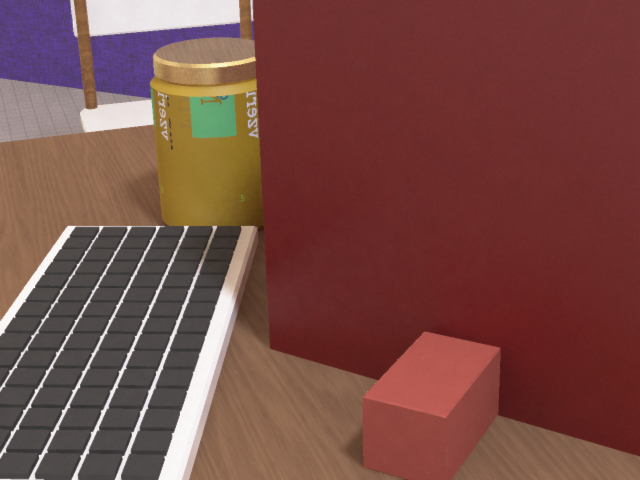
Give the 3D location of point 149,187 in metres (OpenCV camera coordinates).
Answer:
(-0.131, -0.040, 0.871)

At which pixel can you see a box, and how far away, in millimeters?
(431, 408), 494 millimeters

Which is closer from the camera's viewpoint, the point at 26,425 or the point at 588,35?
the point at 588,35

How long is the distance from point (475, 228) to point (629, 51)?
11.2 cm

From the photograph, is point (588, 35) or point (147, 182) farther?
point (147, 182)

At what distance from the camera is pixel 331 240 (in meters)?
0.578

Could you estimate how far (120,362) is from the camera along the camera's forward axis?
584 millimetres

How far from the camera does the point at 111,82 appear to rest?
14.692ft

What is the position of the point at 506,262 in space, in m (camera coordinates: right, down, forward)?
(0.086, 0.010, 0.526)

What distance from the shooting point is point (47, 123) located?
13.592 ft

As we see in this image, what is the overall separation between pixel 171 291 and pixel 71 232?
12.2 centimetres

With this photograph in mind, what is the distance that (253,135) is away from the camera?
749 mm

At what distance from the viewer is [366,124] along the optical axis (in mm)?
542

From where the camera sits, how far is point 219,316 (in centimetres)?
63.5

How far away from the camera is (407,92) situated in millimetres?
523

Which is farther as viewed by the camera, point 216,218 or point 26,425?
point 216,218

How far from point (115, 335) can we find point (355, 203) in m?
0.153

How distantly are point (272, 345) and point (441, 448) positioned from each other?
15.7 cm
